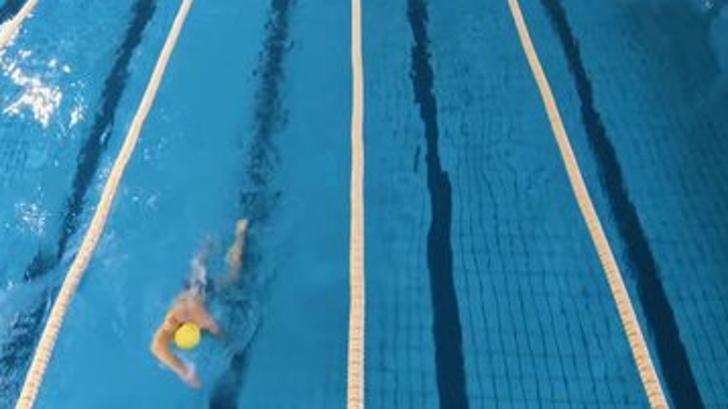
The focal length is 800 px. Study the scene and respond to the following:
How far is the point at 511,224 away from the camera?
4.16 metres

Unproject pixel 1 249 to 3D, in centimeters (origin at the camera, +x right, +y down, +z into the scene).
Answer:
(-182, 22, 381)

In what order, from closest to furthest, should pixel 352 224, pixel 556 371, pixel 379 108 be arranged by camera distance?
1. pixel 556 371
2. pixel 352 224
3. pixel 379 108

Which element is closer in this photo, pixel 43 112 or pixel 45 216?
pixel 45 216

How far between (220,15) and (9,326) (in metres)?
3.02

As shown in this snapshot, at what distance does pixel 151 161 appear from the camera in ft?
14.5

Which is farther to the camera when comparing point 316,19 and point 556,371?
point 316,19

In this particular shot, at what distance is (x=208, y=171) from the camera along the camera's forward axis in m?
4.37

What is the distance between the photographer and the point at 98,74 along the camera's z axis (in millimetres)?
5080

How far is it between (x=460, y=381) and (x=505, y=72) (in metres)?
2.55

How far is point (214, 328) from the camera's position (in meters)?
3.38

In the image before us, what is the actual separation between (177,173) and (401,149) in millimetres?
1268

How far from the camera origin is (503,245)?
4.04 meters

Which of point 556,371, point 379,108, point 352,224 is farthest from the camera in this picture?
point 379,108

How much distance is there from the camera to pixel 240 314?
3.57 meters

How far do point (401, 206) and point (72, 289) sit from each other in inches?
67.9

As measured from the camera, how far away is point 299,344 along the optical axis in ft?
11.4

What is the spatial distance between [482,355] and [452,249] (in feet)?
2.21

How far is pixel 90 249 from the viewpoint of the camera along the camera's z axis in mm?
3847

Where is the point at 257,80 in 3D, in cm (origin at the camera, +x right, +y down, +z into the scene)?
(-68, -79, 508)

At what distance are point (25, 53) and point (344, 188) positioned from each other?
2.56m

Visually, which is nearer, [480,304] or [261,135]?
[480,304]

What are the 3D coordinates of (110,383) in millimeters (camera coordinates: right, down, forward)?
(-1068, 756, 3233)
